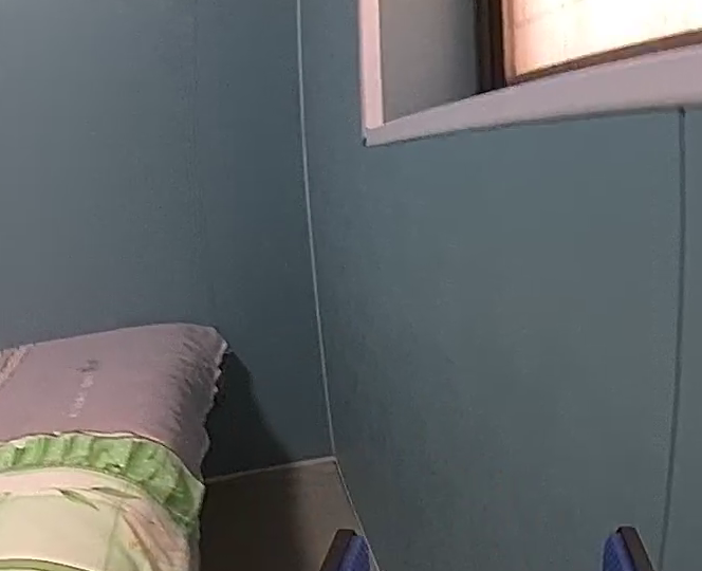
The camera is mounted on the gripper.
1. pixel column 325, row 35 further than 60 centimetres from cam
Yep.
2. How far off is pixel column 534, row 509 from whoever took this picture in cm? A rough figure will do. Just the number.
43
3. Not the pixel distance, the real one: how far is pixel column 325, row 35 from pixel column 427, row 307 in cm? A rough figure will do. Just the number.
79
